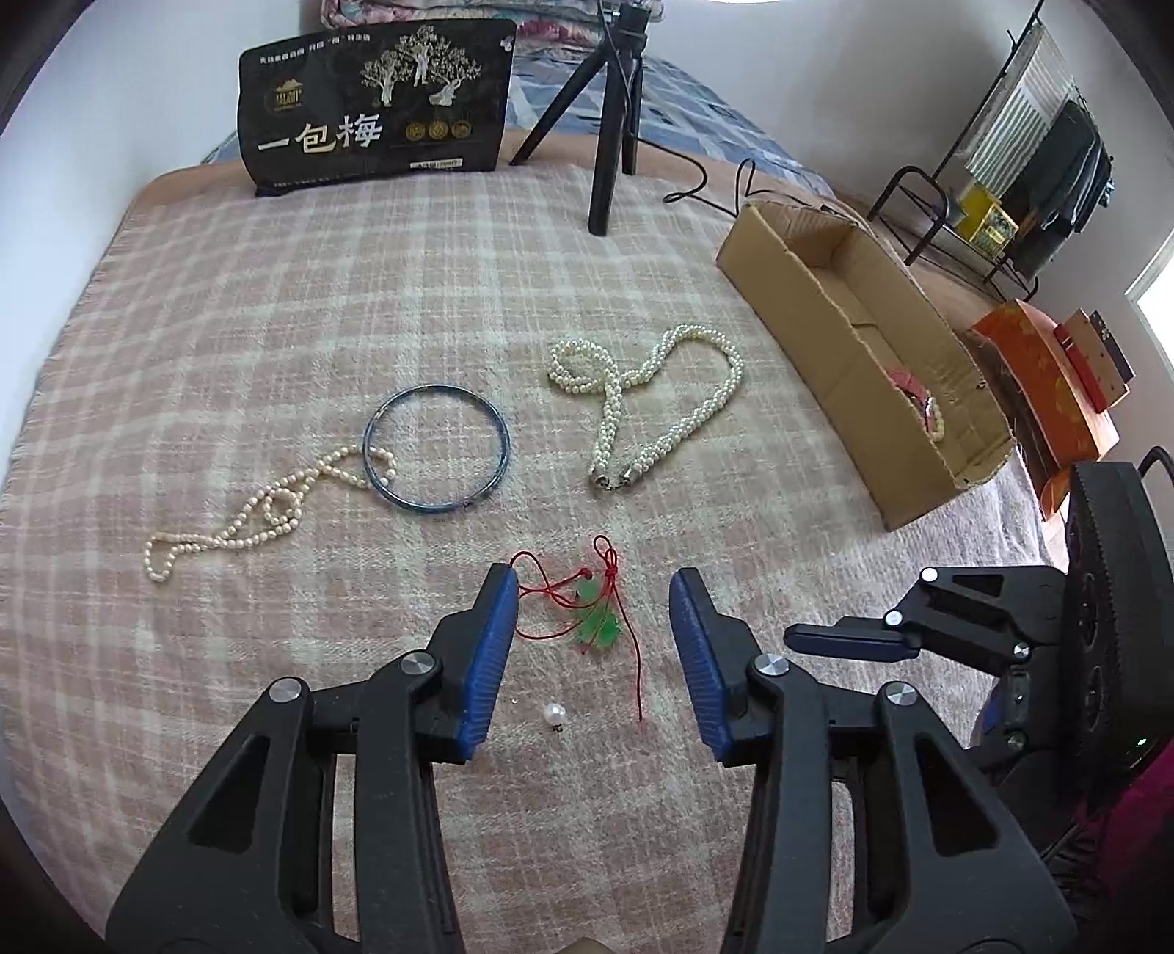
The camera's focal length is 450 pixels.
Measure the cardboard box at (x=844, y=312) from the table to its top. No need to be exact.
approximately 63mm
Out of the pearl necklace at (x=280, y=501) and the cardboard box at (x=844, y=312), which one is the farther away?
the cardboard box
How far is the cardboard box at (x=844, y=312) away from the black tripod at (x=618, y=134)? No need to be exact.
approximately 215mm
